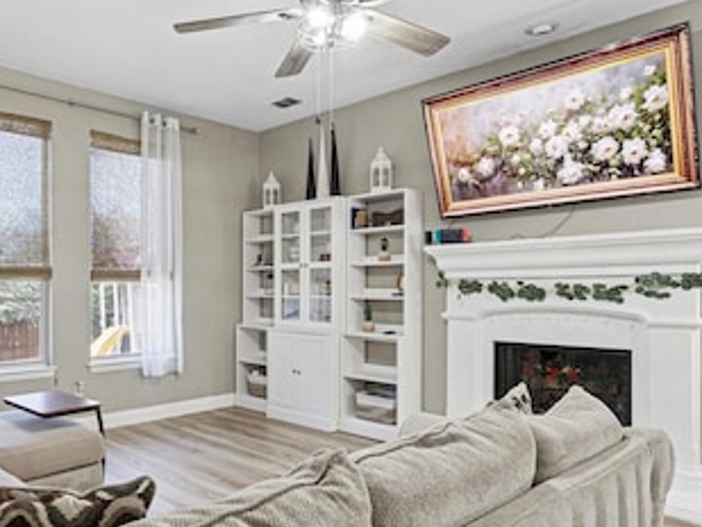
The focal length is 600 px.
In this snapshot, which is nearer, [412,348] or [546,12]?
[546,12]

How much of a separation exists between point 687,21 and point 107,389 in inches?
183

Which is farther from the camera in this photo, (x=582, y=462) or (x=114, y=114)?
(x=114, y=114)

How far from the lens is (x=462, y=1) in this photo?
3687 mm

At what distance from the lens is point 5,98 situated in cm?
419

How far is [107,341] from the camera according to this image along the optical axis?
4.87 m

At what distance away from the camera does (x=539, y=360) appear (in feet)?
14.5

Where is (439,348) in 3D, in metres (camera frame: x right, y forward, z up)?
(0.63, 4.81, -0.68)

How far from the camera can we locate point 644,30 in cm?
405

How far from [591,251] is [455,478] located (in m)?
3.06

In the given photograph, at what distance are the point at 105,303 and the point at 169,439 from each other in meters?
1.31

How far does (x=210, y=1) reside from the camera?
3428 mm

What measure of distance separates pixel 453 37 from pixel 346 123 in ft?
5.05

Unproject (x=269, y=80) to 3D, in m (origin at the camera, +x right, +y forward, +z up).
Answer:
(-0.68, 4.74, 1.40)

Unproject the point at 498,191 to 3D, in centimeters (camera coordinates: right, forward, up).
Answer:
(96, 444, 47)

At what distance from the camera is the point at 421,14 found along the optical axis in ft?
12.6

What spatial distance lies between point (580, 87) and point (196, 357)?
3763 millimetres

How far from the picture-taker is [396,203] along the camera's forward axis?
206 inches

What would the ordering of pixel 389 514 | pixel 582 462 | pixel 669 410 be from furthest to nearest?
1. pixel 669 410
2. pixel 582 462
3. pixel 389 514

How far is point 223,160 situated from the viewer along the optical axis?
5.88 m

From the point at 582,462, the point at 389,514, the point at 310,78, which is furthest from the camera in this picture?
the point at 310,78

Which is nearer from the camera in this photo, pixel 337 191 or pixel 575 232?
pixel 575 232

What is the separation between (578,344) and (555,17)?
2.01m
